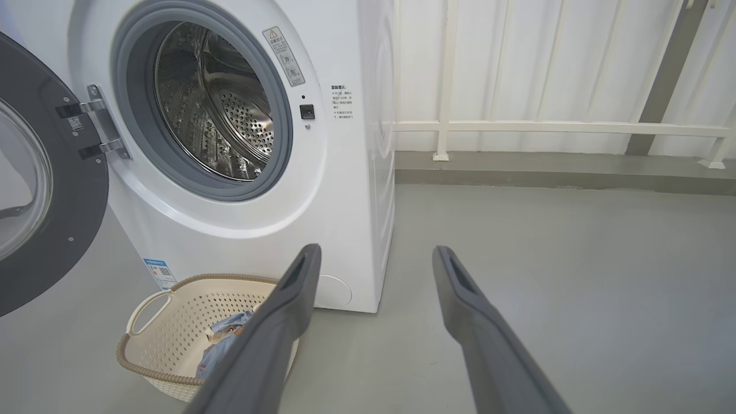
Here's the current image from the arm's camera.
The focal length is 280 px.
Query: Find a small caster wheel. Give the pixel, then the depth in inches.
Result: There isn't a small caster wheel in this view.
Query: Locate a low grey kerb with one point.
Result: [546, 169]
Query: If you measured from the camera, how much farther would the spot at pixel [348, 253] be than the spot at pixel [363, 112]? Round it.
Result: Something like 5 inches.
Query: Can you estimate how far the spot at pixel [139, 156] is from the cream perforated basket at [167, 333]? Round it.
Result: My estimate is 14 inches.
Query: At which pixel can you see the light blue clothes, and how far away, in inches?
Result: [221, 339], 19 inches
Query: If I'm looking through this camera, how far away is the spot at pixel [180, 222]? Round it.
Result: That's 23 inches.
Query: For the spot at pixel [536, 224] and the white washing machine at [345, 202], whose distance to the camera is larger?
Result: The spot at pixel [536, 224].
